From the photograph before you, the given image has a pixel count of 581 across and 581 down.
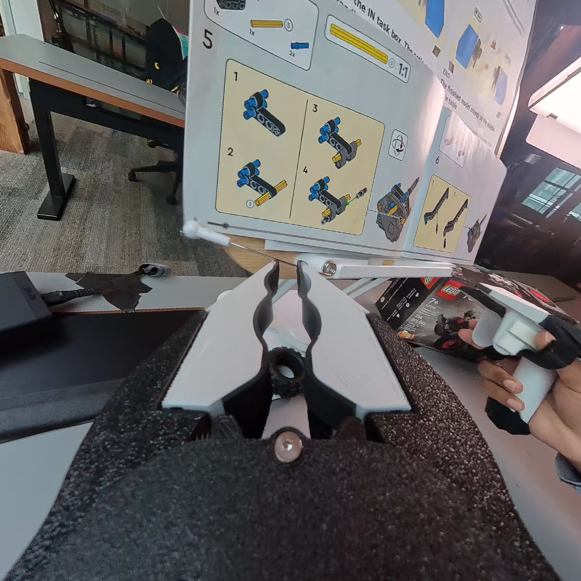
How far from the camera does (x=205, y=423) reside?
6.1cm

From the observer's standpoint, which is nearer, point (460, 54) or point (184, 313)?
point (460, 54)

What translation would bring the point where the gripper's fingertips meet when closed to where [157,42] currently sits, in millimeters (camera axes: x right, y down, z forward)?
(-899, -1664, 1495)

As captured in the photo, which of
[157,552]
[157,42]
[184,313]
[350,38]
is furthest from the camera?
[157,42]

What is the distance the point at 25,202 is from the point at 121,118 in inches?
28.61

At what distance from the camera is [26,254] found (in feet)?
3.491

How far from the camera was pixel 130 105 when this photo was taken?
1.037 metres

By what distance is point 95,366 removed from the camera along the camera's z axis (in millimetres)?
221

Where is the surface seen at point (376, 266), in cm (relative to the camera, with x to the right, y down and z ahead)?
(6.9, -1.9, 19.3)

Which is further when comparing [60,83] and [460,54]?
[60,83]

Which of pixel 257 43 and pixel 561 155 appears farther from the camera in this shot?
pixel 561 155

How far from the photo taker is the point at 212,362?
0.247 ft

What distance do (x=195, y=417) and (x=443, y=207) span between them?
28.8cm

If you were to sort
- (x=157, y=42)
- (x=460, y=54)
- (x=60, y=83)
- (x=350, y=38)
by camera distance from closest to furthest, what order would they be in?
1. (x=350, y=38)
2. (x=460, y=54)
3. (x=60, y=83)
4. (x=157, y=42)

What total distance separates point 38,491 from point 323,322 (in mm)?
219

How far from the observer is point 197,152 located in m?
0.111

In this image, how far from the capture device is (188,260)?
1.441 metres

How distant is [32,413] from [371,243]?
0.937 ft

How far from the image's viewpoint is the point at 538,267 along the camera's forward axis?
10.163 feet

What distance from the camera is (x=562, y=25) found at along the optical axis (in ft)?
2.221

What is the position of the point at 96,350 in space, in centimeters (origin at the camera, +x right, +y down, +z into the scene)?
(-18.4, 5.7, 23.1)

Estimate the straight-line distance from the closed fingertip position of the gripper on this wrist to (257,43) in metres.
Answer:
0.107

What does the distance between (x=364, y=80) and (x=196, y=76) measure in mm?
98

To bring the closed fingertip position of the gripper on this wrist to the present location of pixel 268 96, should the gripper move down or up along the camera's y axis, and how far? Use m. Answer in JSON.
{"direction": "up", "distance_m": 0.080}

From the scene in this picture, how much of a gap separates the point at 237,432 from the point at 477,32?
1.107 feet

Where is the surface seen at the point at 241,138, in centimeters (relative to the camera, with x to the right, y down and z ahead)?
(-2.4, -7.4, 11.9)

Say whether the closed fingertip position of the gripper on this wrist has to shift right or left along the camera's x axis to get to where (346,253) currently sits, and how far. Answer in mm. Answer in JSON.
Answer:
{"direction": "right", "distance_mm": 41}
